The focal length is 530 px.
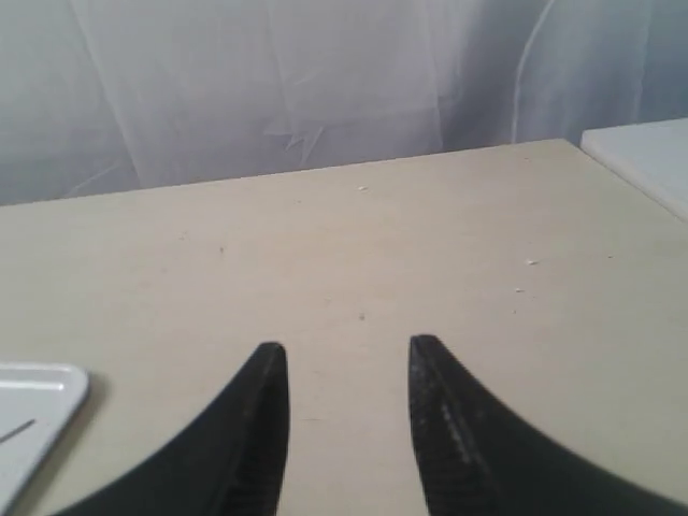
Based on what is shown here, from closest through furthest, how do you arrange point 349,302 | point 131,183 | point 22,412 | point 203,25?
point 22,412 < point 349,302 < point 203,25 < point 131,183

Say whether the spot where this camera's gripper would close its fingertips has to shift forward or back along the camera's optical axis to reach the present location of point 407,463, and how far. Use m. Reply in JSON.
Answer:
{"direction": "forward", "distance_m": 0.191}

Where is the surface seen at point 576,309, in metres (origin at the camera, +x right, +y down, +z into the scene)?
(0.184, 0.057, 0.419)

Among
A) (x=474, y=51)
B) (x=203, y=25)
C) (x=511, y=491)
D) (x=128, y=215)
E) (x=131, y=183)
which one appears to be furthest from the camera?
(x=131, y=183)

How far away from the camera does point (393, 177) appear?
2.163 feet

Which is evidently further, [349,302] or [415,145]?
[415,145]

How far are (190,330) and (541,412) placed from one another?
0.268 metres

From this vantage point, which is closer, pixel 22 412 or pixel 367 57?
pixel 22 412

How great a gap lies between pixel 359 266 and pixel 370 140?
0.377 m

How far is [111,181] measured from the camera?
82.5 cm

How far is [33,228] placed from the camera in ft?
2.031

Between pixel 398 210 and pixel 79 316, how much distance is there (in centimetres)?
33.0

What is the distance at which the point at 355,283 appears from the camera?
1.547 ft

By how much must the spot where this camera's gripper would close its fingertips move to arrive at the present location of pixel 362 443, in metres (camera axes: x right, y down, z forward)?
(0.011, 0.093, 0.205)

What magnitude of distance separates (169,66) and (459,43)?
0.410 meters

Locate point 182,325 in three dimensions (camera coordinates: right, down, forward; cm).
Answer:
(-13.3, 7.4, 44.0)

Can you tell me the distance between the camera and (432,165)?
0.686 meters

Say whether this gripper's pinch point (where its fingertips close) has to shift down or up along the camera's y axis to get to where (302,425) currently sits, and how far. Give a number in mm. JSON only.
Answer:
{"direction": "down", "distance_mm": 88}

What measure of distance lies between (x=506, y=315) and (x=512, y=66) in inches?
19.67

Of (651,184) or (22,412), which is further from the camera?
(651,184)

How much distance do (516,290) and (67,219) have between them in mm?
511

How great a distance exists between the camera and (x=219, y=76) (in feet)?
2.477

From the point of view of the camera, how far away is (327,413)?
1.138ft

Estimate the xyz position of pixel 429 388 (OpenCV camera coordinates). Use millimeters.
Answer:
(16, 27, 95)

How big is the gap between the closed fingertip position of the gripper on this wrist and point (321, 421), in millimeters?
238

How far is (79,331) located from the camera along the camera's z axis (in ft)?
1.453

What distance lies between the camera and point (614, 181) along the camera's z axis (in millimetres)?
603
